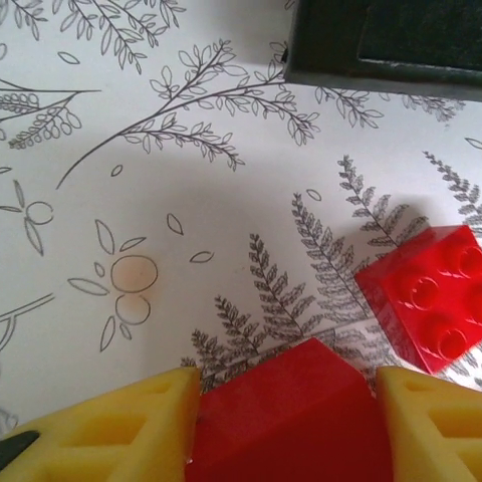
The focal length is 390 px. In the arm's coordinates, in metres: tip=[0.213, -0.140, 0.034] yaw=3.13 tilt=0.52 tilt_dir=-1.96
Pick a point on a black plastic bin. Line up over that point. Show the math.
Black plastic bin: pixel (437, 55)
Going straight down, the gripper lands at: (287, 384)
Error right in the picture ≈ 0.035 m
Error up in the picture ≈ 0.077 m
Picture right, in the arm's axes = (cos(yaw), sin(yaw)) = (cos(3.13), sin(3.13)) = (-1.000, 0.012)
Picture up, in the arm's axes = (-sin(yaw), cos(yaw)) = (-0.012, -1.000)
Move = error right × picture right + error up × picture up = 0.035 × (-1.000, 0.012) + 0.077 × (-0.012, -1.000) = (-0.036, -0.077) m
Target = tip + move = (0.213, -0.140) + (-0.036, -0.077) = (0.177, -0.217) m
Distance to move = √((-0.036)² + (-0.077)²) = 0.085 m
Lined up before moving (within 0.02 m)? 0.085 ≥ 0.02, so no
